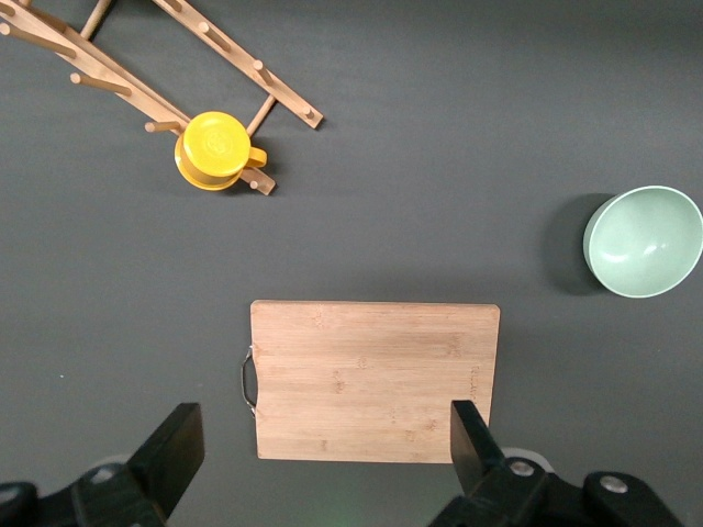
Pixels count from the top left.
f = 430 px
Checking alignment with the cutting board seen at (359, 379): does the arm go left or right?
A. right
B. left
A. right

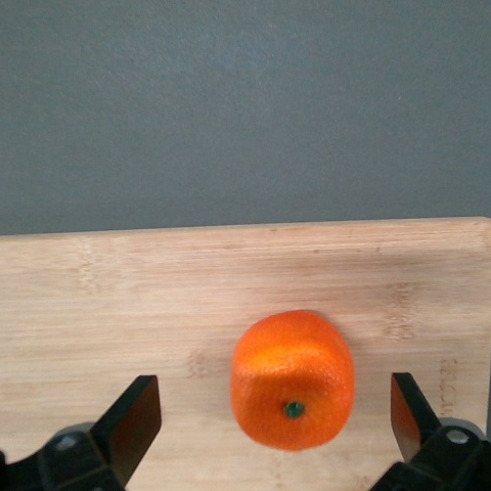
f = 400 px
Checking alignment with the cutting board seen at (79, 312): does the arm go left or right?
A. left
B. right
A. left

